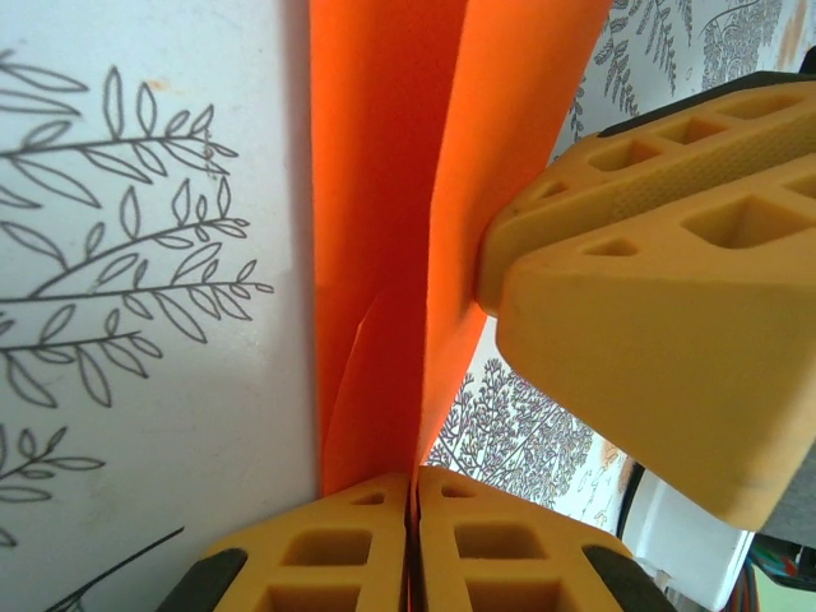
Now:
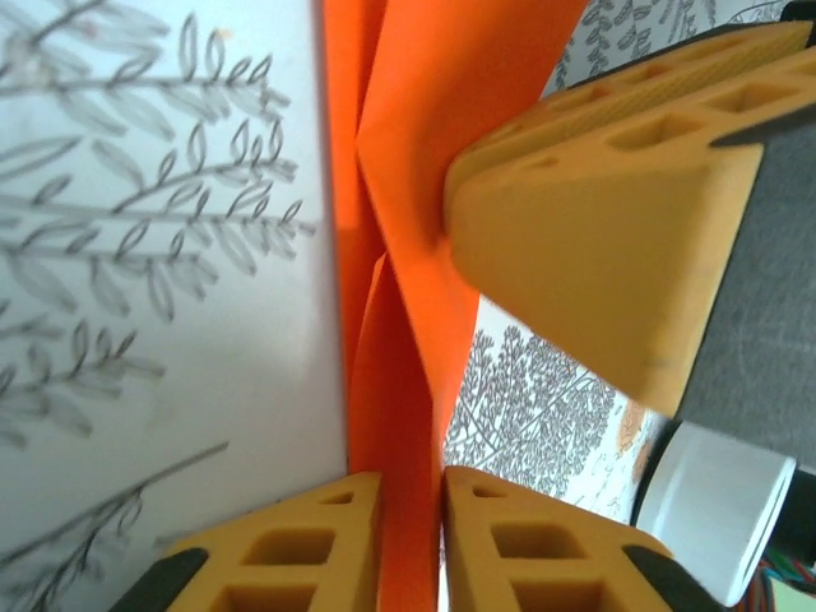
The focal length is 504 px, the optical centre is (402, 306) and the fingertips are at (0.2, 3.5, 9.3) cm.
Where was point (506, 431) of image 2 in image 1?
[489, 464]
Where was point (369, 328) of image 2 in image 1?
[348, 386]
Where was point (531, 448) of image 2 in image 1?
[515, 476]
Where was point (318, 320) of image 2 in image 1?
[280, 382]
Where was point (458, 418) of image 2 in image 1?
[438, 460]
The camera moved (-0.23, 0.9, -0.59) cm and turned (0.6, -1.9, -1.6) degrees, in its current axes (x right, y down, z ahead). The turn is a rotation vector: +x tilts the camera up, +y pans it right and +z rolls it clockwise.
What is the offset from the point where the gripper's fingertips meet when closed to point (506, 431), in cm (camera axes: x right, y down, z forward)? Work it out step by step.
In image 1: (489, 464)
Lens distortion: small
Corrected for the turn = (489, 464) rotated by (-0.6, 1.9, 1.6) degrees = (502, 473)
Disparity in y = 473 - 431 = 42 px
Pixels from centre = 473 - 306 = 167 px
Depth = (focal length * move down - pixels from centre * move ahead) / disparity = (504 * 0.9 - 167 * (-0.59)) / 42 = (453.6 - (-98.53)) / 42 = 552.13 / 42 = 13.1 cm
Right of the camera = (x - centre x) * depth / focal length = (506 - 402) * 13.1 / 504 = 2.7 cm
Down from the camera = (y - centre y) * depth / focal length = (431 - 306) * 13.1 / 504 = 3.2 cm
From the fingertips = (right, down, depth) - fingertips = (2.7, 3.2, 13.1) - (0.2, 3.5, 9.3) = (2.5, -0.3, 3.8) cm
Would the fingertips close on that exact spot? no
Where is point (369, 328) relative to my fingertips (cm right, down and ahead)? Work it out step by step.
In image 1: (348, 386)
Lens distortion: small
Corrected for the turn = (348, 386) rotated by (-0.6, 1.9, 1.6) degrees = (362, 390)
Disparity in y = 390 - 328 = 62 px
Pixels from centre = 390 - 306 = 84 px
Depth = (focal length * move down - pixels from centre * move ahead) / disparity = (504 * 0.9 - 84 * (-0.59)) / 62 = (453.6 - (-49.56)) / 62 = 503.16 / 62 = 8.1 cm
Right of the camera = (x - centre x) * depth / focal length = (369 - 402) * 8.1 / 504 = -0.5 cm
Down from the camera = (y - centre y) * depth / focal length = (328 - 306) * 8.1 / 504 = 0.4 cm
From the fingertips = (right, down, depth) - fingertips = (-0.5, 0.4, 8.1) - (0.2, 3.5, 9.3) = (-0.7, -3.1, -1.2) cm
Would the fingertips close on that exact spot? no
